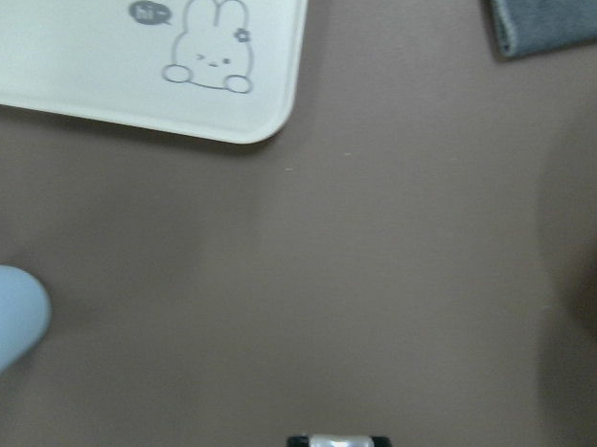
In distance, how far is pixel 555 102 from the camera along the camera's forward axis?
1.023 ft

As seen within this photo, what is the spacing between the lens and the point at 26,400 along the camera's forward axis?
297 mm

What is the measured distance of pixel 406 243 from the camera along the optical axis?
30.8 cm

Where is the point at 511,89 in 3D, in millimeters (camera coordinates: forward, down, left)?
(310, -95, -150)

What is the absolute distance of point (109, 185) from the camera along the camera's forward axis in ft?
0.981

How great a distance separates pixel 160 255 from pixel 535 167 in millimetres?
268

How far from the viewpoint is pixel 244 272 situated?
0.994 feet

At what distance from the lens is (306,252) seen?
305 mm

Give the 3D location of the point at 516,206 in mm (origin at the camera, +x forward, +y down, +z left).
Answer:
(311, -12, -154)

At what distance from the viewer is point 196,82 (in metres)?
0.300

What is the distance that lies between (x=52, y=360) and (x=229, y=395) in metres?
0.121

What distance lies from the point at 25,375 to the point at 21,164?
0.466 ft

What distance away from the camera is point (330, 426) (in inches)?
12.06

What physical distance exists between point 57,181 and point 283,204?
0.152 metres

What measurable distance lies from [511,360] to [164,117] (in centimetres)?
29.4

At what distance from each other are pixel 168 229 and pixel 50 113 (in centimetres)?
11.1

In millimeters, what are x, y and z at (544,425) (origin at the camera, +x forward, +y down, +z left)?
(313, 143, -174)

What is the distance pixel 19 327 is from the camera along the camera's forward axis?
0.253 metres
